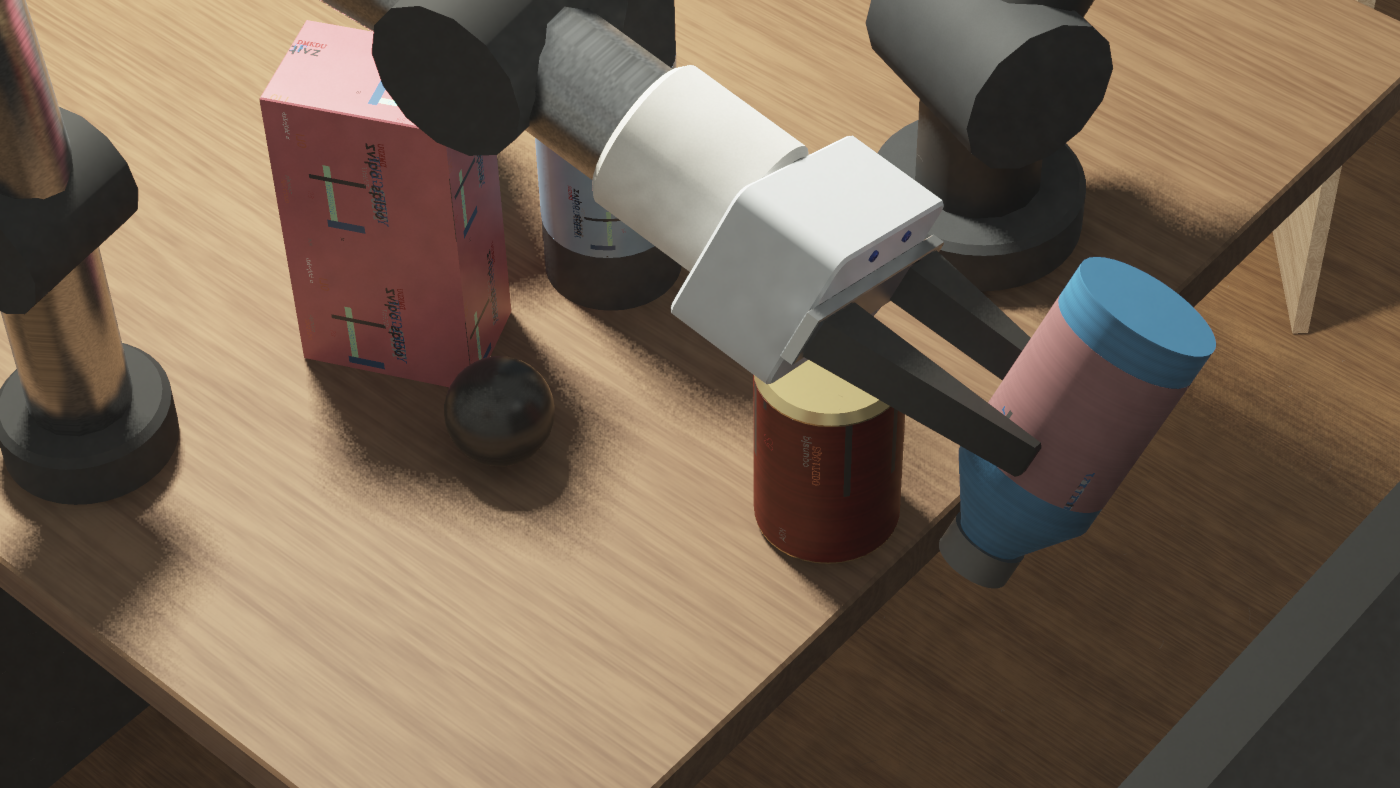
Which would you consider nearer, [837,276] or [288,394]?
[837,276]

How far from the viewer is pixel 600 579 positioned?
139.3cm

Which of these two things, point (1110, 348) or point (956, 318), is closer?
point (1110, 348)

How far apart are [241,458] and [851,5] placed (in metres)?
0.491

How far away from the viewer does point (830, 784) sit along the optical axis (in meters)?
2.201

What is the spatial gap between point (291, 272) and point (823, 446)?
311mm

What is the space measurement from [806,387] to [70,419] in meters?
0.377

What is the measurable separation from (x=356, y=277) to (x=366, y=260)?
1.6 cm

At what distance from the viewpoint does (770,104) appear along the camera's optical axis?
1.635 meters

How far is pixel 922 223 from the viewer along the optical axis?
1074mm

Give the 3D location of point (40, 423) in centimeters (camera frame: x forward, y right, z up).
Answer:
(141.9, -33.5, -1.5)

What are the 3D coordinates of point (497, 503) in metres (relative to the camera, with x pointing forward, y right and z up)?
(1.428, -0.103, -0.056)

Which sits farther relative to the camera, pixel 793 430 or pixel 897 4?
pixel 897 4

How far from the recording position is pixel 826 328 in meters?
1.001

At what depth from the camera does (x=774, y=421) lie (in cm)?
133.3

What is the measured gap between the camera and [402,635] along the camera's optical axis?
4.496ft

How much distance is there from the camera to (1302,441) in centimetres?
244.0

